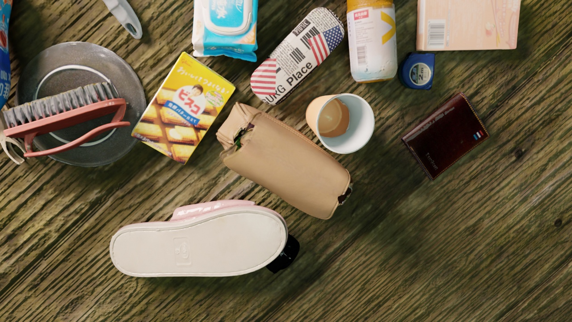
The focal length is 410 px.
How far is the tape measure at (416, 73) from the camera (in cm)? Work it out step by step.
Edge pixels: (416, 51), (416, 89)
True span across the view ≈ 5.9 cm
Span in the image = 89 - 51 = 38 px
Depth = focal length * true span / span in the image = 410 * 5.9 / 38 = 63.7 cm
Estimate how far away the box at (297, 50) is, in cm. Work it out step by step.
Edge pixels: (336, 15), (258, 97)
True span across the view ≈ 16.7 cm
Span in the image = sqrt((336 - 258)^2 + (97 - 15)^2) = 113 px
Depth = focal length * true span / span in the image = 410 * 16.7 / 113 = 60.6 cm
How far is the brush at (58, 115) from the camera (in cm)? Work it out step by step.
Edge pixels: (4, 135), (124, 99)
True span across the view ≈ 16.6 cm
Span in the image = sqrt((124 - 4)^2 + (135 - 99)^2) = 125 px
Depth = focal length * true span / span in the image = 410 * 16.6 / 125 = 54.4 cm
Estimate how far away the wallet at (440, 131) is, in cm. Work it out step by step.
Edge pixels: (416, 159), (476, 113)
True span across the view ≈ 12.5 cm
Span in the image = sqrt((476 - 416)^2 + (159 - 113)^2) = 76 px
Depth = focal length * true span / span in the image = 410 * 12.5 / 76 = 67.4 cm
